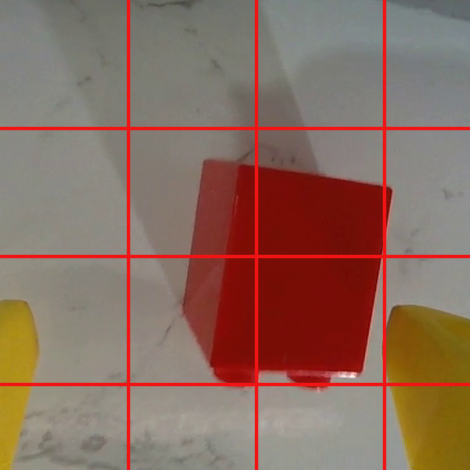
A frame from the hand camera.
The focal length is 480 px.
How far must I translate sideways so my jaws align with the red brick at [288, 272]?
Right 0.6 inches
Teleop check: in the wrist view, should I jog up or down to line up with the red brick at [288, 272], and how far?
Up 0.5 inches
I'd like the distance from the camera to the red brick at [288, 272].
3.6 inches
